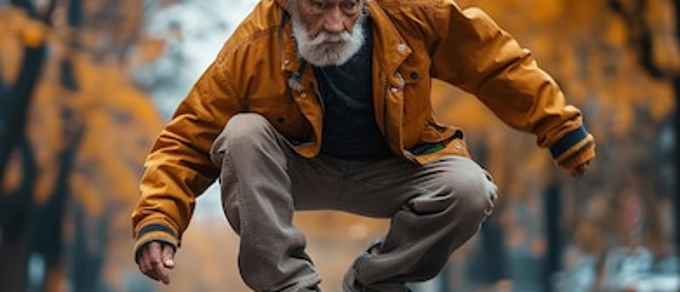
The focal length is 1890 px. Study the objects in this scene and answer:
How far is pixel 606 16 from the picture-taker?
2045cm

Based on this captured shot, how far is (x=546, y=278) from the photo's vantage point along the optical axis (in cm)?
3682

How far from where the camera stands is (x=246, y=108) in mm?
6788

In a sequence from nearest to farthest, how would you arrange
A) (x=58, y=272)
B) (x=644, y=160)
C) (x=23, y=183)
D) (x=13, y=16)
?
(x=13, y=16)
(x=23, y=183)
(x=58, y=272)
(x=644, y=160)

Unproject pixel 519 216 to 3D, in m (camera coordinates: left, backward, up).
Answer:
(-6.45, -68.15, -2.54)

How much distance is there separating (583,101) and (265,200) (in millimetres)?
21265

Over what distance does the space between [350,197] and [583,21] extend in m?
13.8

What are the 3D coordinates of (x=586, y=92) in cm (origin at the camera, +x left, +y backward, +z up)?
(-346, -2656, 74)

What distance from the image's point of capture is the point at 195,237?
2754 inches

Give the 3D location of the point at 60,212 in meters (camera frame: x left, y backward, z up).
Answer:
(4.31, -29.09, -1.03)

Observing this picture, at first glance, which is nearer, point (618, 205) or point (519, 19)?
point (519, 19)

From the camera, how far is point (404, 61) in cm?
667

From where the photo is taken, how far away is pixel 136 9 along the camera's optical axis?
3014 centimetres

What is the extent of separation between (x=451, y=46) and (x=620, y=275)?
59.8ft

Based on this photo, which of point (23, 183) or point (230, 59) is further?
point (23, 183)

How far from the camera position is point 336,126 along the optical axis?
6.77 m

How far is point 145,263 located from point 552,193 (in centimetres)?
3074

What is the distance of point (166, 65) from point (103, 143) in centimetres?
844

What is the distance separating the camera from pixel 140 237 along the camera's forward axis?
20.8 feet

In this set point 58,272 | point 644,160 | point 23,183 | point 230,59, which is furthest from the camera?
point 644,160

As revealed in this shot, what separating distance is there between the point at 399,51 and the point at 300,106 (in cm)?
40

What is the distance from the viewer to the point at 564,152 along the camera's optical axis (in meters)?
6.73

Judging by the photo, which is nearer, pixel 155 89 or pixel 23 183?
pixel 23 183
